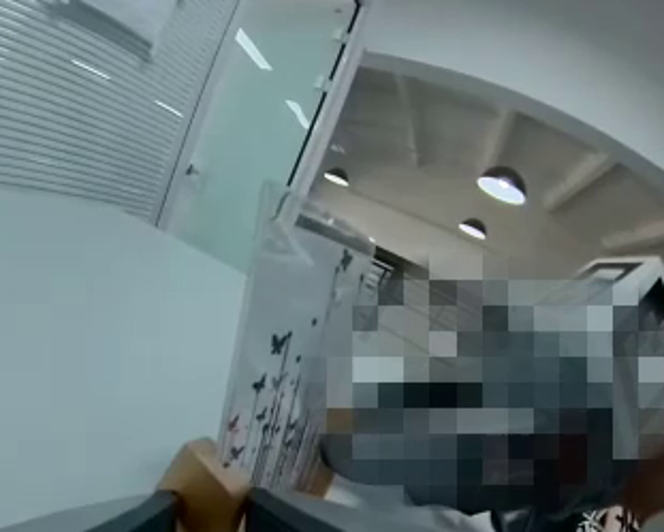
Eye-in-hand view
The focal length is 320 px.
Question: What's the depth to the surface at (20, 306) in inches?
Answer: About 7 inches.

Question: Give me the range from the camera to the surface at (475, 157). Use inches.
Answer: About 173 inches.

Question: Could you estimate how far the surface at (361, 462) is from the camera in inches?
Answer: About 5 inches.

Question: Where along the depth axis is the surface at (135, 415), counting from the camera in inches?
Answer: About 6 inches.

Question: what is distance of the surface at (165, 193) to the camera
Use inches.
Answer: About 42 inches.

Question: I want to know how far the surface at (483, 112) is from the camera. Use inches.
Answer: About 156 inches.

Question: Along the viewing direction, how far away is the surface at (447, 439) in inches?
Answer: About 5 inches.

